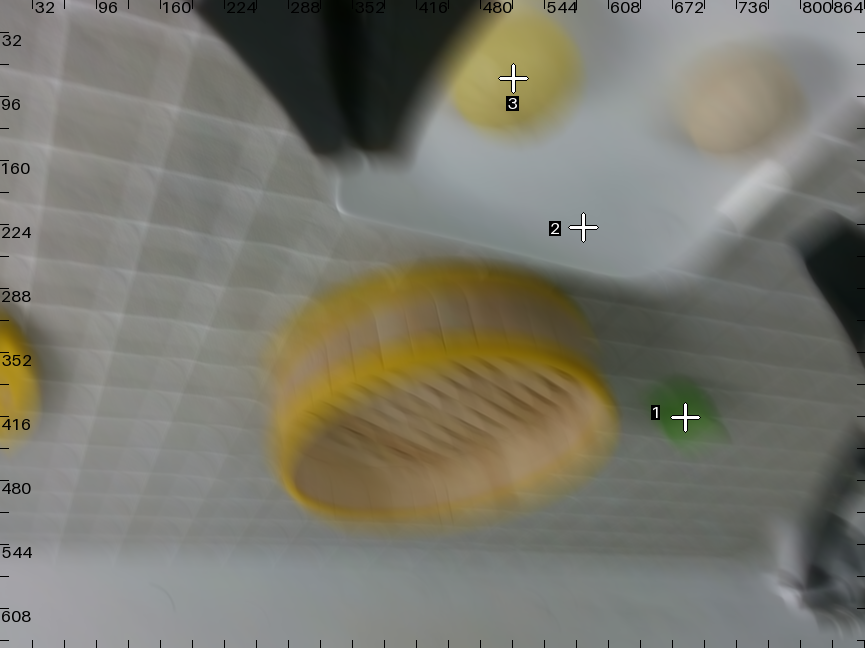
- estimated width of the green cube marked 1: 4.4 cm
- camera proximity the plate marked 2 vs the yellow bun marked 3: the yellow bun
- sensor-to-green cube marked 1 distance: 63.1 cm
